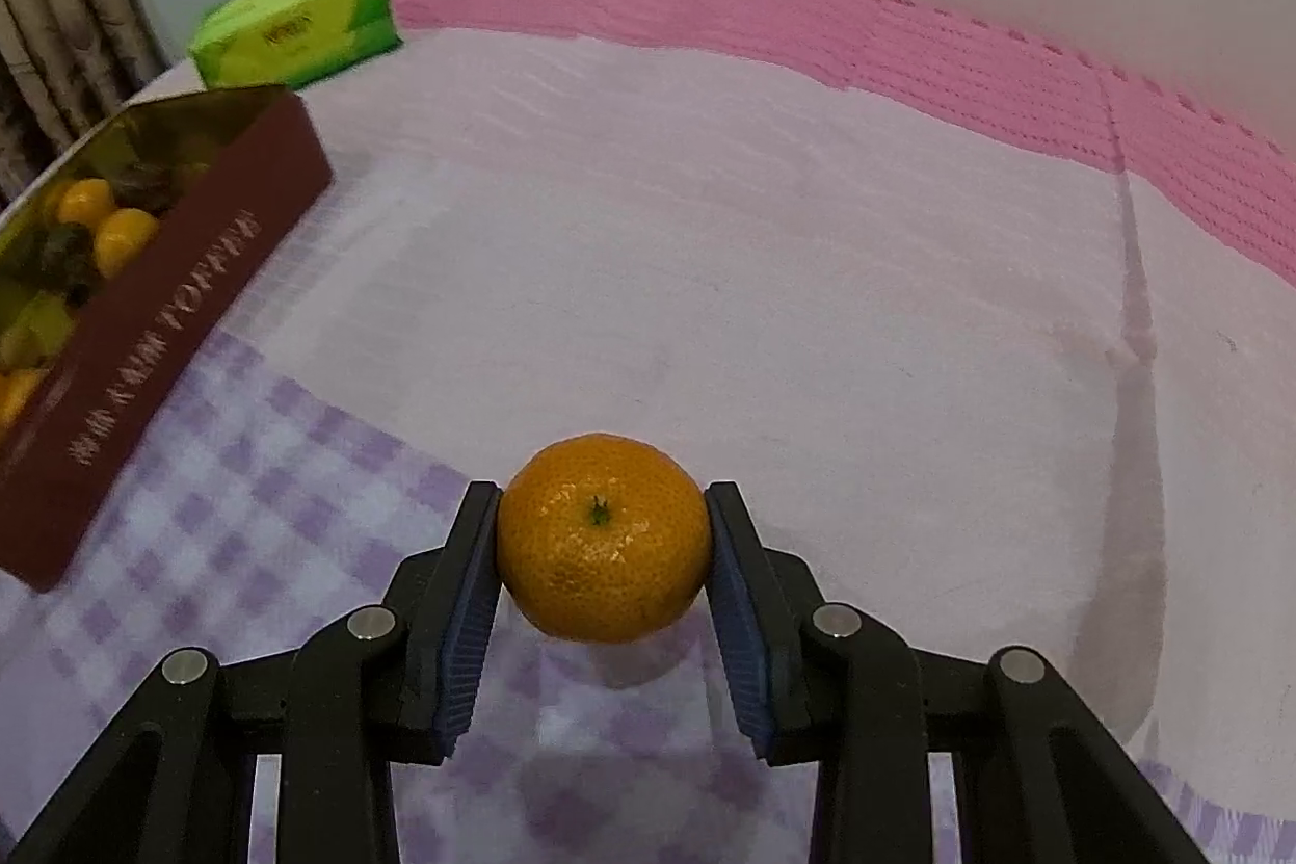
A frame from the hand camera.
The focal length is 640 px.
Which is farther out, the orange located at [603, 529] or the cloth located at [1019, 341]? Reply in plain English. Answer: Comparing the cloth located at [1019, 341] and the orange located at [603, 529], the more distant object is the cloth.
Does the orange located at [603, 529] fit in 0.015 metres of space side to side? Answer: No.
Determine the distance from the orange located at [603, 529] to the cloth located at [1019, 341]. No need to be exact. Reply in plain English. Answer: The actual distance between the orange located at [603, 529] and the cloth located at [1019, 341] is close to 16 centimetres.
